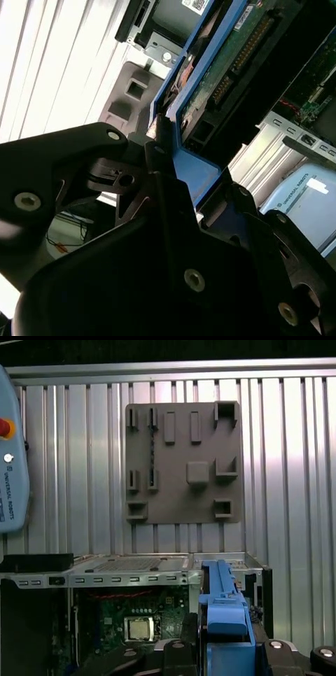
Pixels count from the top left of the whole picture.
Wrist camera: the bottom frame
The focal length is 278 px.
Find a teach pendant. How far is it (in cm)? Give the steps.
Pixel: (1, 445)
Endpoints: (5, 369), (5, 533)
Span in the image = 533 - 369 = 164 px
Physical span: about 28.0 cm
Depth = focal length * physical span / span in the image = 278 * 28.0 / 164 = 47.5 cm
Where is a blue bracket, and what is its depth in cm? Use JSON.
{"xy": [222, 609], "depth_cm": 12.6}
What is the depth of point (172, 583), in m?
0.333
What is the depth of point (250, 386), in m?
0.507
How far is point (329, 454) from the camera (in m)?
0.505
